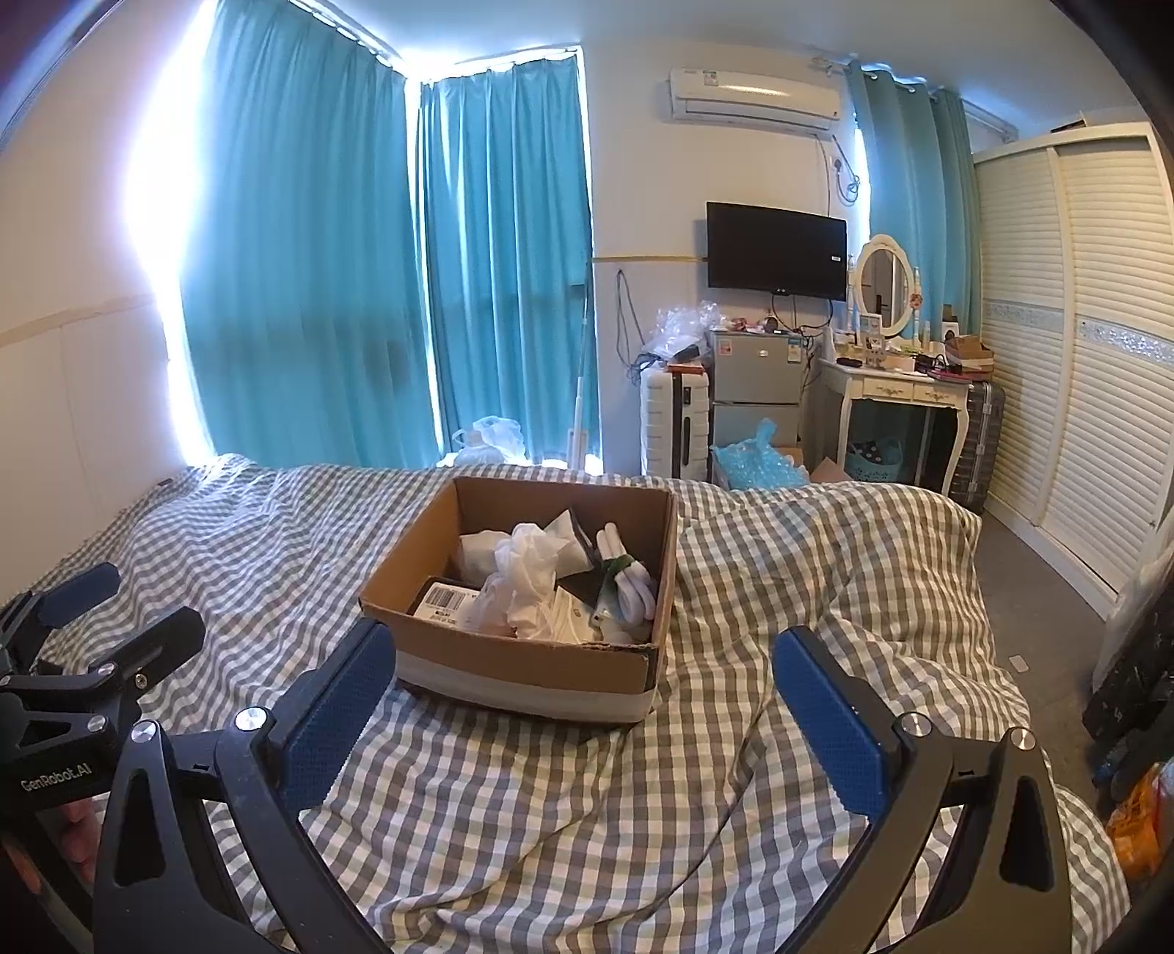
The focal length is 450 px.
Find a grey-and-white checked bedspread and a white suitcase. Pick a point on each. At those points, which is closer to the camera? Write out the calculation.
Grey-and-white checked bedspread: at (470, 829), depth ≈ 22.1 cm
White suitcase: at (674, 402), depth ≈ 182.1 cm
Compare the depths: 22.1 < 182.1
Closer: grey-and-white checked bedspread
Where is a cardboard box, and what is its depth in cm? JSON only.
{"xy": [556, 680], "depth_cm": 28.2}
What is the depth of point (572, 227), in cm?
202.2
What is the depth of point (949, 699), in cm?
21.4
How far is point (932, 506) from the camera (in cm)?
36.1
